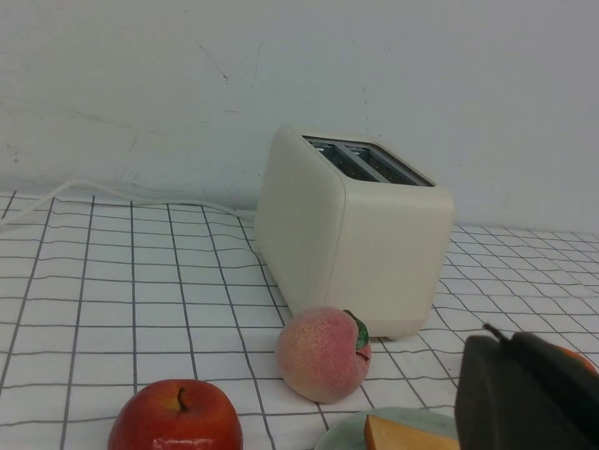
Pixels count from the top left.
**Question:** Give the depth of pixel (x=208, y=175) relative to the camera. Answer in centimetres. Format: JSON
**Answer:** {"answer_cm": 78}

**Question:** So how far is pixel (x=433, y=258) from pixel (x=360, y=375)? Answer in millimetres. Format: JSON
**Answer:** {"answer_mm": 136}

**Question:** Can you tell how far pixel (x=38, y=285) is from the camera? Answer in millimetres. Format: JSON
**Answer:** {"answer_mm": 521}

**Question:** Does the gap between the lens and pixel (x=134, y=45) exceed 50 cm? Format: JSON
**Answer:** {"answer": true}

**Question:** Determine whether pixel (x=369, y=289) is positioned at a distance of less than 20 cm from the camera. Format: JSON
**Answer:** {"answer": false}

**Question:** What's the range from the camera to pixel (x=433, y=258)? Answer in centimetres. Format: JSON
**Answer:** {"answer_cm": 51}

